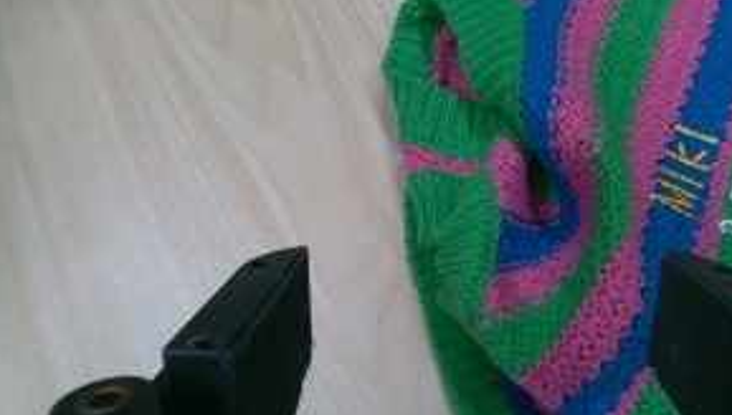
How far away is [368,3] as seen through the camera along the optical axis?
0.738 feet

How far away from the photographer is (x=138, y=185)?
212mm

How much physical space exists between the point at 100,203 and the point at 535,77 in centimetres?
16.0

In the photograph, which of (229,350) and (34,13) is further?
(34,13)

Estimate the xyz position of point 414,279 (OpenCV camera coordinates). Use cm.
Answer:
(1.6, 2.4, 18.2)

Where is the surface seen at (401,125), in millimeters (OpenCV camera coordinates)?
(12, -27, 185)

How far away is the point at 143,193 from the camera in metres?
0.211

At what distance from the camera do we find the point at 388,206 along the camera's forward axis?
193 millimetres

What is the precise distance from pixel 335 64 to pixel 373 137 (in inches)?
1.41

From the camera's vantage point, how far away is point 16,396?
0.190 metres

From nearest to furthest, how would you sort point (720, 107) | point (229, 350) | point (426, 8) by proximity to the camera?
point (229, 350), point (720, 107), point (426, 8)

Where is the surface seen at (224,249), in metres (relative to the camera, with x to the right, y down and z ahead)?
(-0.049, 0.015, 0.197)

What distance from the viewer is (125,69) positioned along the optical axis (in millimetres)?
232

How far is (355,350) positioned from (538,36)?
0.113 meters

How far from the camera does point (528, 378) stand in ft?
0.444

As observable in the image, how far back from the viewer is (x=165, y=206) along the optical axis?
0.207m

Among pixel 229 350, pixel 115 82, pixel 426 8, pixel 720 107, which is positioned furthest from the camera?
pixel 115 82

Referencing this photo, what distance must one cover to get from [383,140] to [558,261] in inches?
3.21

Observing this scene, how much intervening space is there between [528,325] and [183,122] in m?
0.150

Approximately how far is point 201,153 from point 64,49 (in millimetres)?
80

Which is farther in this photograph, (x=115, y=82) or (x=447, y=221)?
(x=115, y=82)

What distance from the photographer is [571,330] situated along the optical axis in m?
0.133
